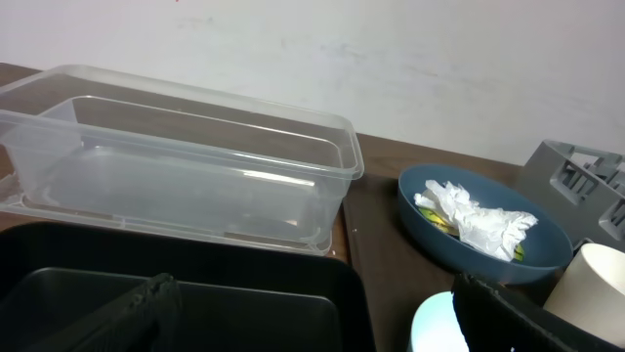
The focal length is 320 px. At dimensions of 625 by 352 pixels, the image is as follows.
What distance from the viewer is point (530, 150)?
66.3cm

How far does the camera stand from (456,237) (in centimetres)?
36.1

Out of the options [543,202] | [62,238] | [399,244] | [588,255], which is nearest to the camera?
[62,238]

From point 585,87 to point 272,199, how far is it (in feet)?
2.153

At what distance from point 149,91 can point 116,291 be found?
0.225 meters

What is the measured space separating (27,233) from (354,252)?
0.280 meters

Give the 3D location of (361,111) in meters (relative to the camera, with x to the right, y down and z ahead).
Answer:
(0.088, -0.122, 0.600)

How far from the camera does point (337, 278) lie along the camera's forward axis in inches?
10.72

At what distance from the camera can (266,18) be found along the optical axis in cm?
50.8

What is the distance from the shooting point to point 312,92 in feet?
1.884

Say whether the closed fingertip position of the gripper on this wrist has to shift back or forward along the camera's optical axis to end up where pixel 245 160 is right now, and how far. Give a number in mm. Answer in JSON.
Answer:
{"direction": "forward", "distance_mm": 169}

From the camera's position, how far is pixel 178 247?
10.02 inches

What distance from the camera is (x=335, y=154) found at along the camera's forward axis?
0.371 meters

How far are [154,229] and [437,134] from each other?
533 mm

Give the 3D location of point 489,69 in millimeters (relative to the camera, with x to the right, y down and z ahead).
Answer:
(315, -193, 569)

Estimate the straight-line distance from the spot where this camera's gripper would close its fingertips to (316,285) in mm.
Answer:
193

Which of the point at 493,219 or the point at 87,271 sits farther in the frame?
the point at 493,219

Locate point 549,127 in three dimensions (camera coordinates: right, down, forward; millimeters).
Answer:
(474, -99, 636)

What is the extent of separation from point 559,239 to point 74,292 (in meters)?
0.485

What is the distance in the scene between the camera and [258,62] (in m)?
0.542

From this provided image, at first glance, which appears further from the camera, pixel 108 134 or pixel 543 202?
pixel 543 202

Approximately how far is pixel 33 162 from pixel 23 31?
15.27 inches

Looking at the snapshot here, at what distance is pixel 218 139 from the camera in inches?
15.73

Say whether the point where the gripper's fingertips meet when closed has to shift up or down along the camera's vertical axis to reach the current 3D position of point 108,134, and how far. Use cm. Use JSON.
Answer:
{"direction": "up", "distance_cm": 6.7}

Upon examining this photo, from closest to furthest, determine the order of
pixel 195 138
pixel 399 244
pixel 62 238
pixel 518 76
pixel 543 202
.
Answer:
pixel 62 238 → pixel 399 244 → pixel 195 138 → pixel 543 202 → pixel 518 76

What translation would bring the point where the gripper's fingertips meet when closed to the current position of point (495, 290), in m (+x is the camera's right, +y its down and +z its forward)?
(0.045, -0.006, -0.019)

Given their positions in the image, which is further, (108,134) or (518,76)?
(518,76)
